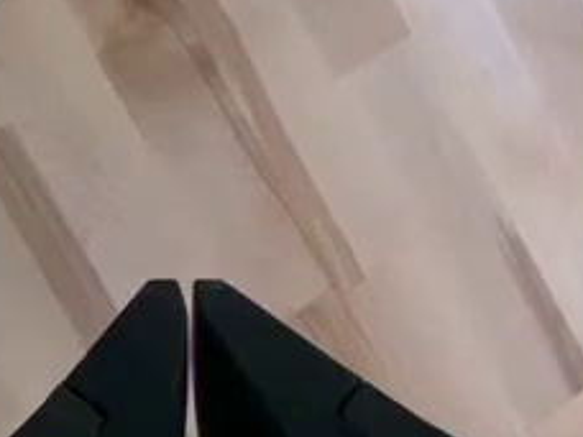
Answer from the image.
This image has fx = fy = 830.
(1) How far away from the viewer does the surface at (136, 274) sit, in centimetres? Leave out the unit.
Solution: 33.9
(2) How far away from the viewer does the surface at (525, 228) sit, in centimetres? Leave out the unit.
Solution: 40.7
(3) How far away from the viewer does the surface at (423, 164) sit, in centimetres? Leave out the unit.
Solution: 38.8
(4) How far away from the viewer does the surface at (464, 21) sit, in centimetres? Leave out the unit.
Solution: 39.7
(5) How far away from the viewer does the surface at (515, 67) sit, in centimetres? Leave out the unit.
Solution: 40.7
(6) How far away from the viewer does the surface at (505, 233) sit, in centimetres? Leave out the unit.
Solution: 40.3
